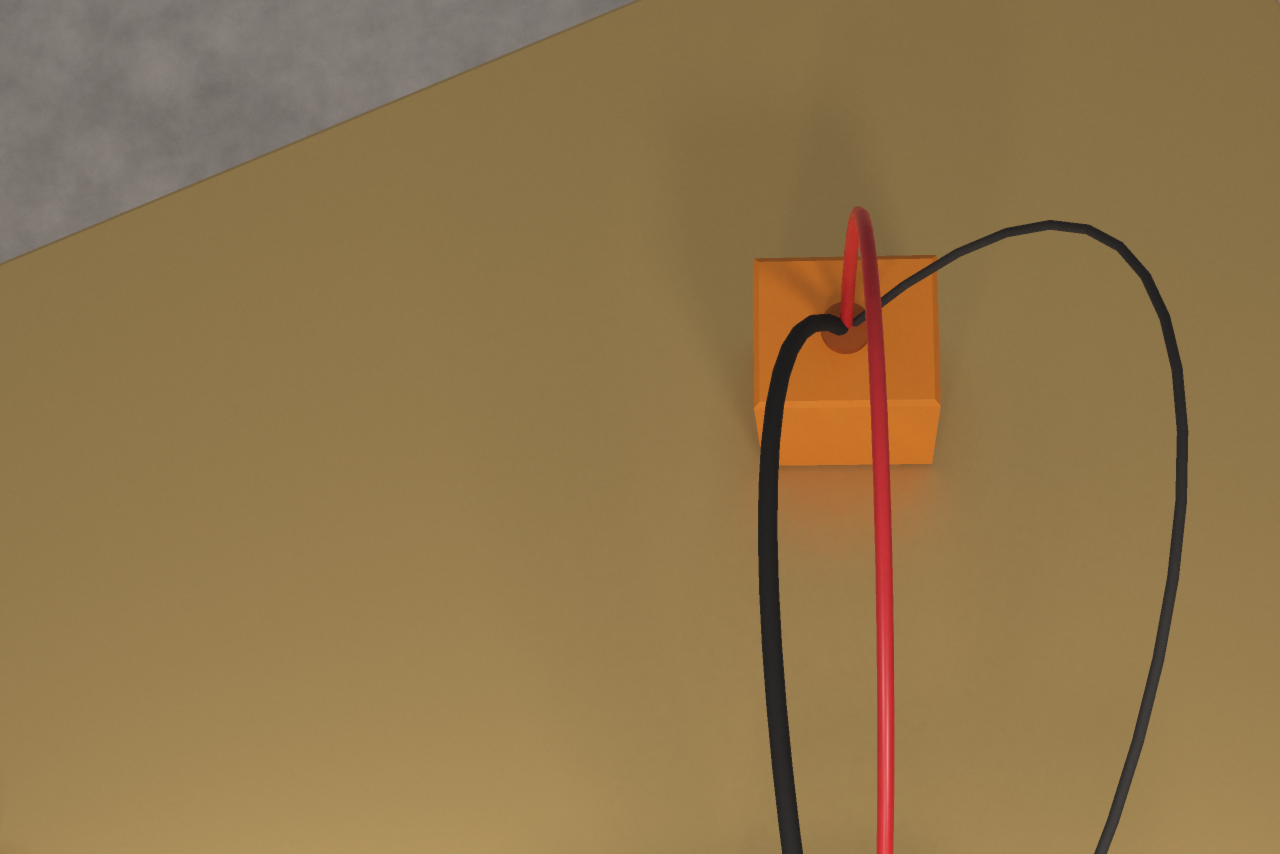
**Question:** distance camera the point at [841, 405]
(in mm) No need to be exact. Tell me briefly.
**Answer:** 836 millimetres from the camera.

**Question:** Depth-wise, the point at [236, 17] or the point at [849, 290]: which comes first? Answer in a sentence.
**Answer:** It's the point at [849, 290].

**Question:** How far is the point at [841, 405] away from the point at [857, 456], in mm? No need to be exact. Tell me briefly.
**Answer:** roughly 77 millimetres

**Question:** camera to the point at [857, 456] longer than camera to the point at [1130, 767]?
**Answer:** yes

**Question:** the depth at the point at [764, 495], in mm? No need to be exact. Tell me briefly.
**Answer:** Estimated at 733 millimetres.

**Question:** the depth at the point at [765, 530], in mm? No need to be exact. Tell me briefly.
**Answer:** Estimated at 725 millimetres.

